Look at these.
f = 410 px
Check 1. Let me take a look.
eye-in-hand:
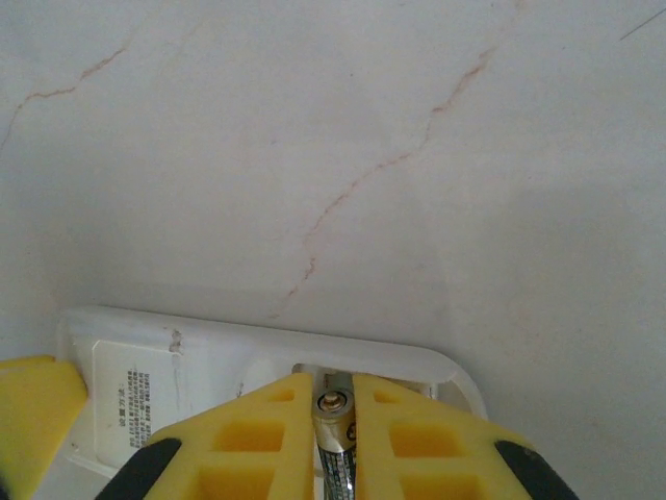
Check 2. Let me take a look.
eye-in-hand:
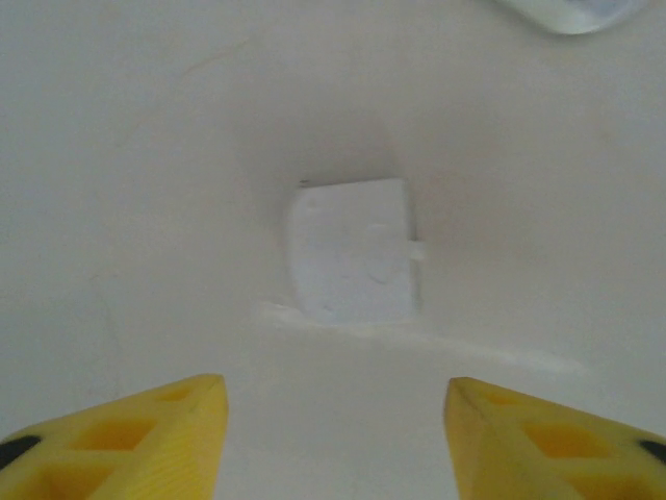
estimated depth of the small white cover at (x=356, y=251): 14 centimeters
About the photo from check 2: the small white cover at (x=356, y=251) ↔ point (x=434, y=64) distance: 6 centimeters
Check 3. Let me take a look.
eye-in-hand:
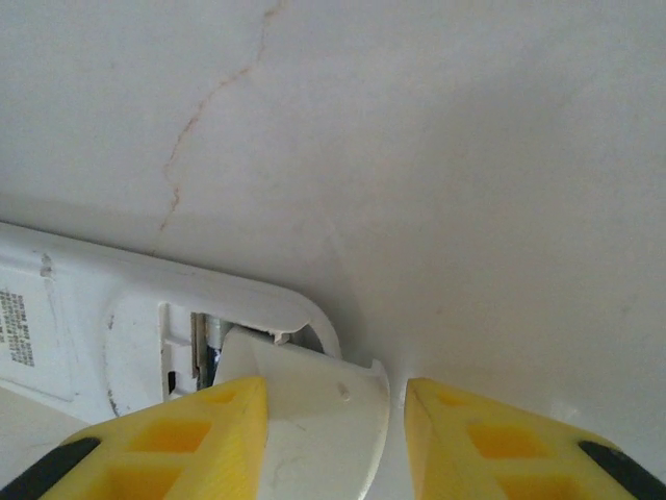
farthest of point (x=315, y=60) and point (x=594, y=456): point (x=315, y=60)
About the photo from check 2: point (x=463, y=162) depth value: 12 centimeters
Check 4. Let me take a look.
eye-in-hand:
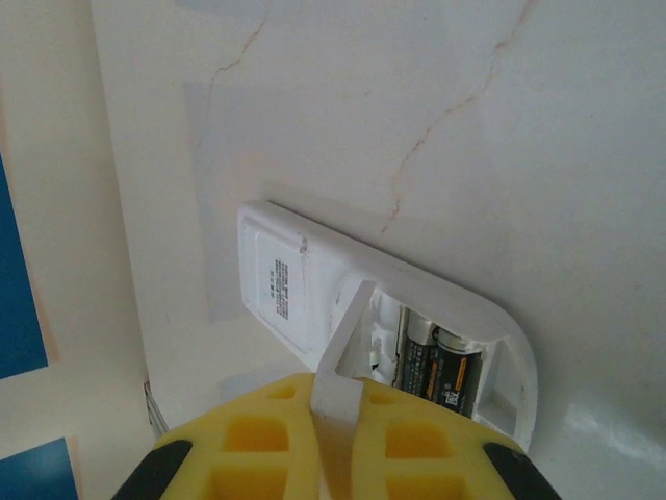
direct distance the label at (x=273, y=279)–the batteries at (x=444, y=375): 9 centimeters
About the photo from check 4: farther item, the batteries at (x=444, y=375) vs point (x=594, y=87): the batteries at (x=444, y=375)
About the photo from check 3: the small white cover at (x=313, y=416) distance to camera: 9 centimeters
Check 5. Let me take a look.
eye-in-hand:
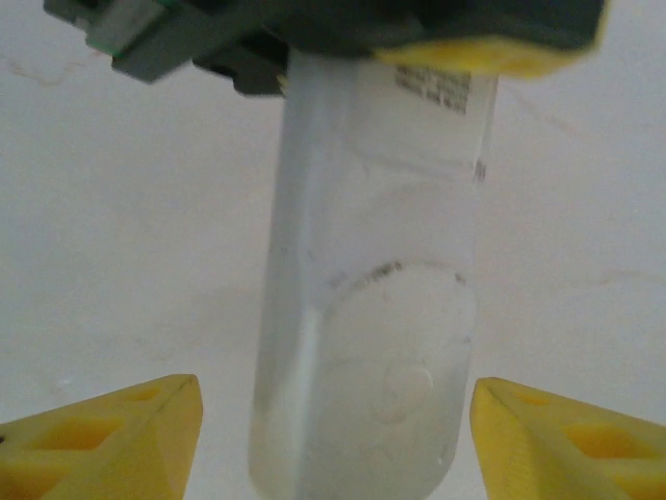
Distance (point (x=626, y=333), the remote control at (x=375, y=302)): 24 centimeters
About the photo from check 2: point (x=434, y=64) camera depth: 12 centimeters
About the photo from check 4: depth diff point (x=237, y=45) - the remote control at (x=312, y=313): 5 centimeters
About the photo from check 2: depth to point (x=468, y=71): 12 centimeters
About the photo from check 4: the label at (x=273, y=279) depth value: 17 centimeters
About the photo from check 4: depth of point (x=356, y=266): 12 centimeters
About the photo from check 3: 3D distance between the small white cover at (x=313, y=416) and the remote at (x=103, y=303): 6 centimeters
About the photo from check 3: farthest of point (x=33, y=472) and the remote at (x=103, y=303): the remote at (x=103, y=303)
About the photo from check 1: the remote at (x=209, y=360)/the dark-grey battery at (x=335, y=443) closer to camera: the dark-grey battery
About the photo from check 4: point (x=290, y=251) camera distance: 15 centimeters
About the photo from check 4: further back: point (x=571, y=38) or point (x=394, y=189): point (x=394, y=189)
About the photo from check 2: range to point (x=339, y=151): 13 centimeters
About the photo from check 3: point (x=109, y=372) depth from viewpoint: 11 centimeters
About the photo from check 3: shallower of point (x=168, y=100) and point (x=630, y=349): point (x=630, y=349)
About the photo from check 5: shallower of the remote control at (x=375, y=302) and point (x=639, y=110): the remote control at (x=375, y=302)
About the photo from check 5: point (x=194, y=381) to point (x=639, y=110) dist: 36 centimeters
